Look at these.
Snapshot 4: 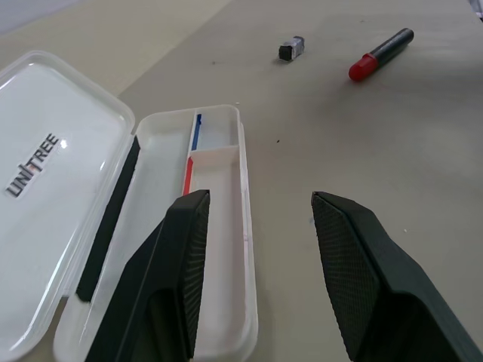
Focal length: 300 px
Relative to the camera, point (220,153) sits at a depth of 8.7 in.
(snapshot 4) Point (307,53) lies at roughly 14.7 in from the camera.
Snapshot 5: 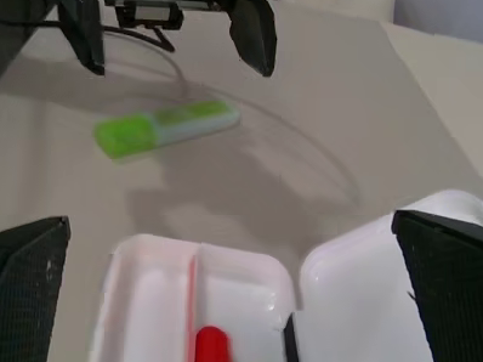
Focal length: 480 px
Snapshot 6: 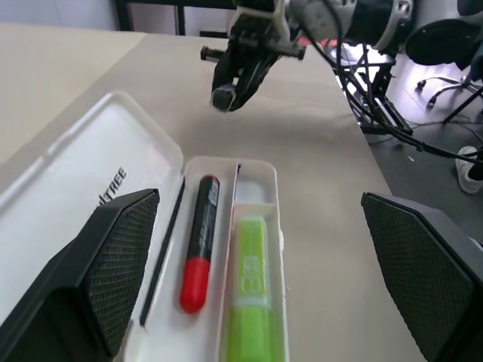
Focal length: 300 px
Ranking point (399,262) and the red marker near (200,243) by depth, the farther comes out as the red marker near (200,243).
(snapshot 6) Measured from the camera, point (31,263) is 5.3 in away.
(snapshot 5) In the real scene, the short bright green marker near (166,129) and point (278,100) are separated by 5.4 in, point to point.
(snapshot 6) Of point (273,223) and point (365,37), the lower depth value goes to point (273,223).
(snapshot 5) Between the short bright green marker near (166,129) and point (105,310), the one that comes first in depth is point (105,310).
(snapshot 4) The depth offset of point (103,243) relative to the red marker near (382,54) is -5.2 in.
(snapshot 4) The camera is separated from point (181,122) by 10.8 in.
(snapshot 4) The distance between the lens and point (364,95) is 11.2 in.
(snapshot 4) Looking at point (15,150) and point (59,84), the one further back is point (59,84).
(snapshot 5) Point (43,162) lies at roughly 11.6 in from the camera.
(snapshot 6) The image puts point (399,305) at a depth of 3.2 in.
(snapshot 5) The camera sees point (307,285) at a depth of 9.5 in.
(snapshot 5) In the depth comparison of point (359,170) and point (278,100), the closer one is point (359,170).
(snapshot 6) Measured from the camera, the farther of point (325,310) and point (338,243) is point (338,243).
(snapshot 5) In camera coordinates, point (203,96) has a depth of 16.0 in.
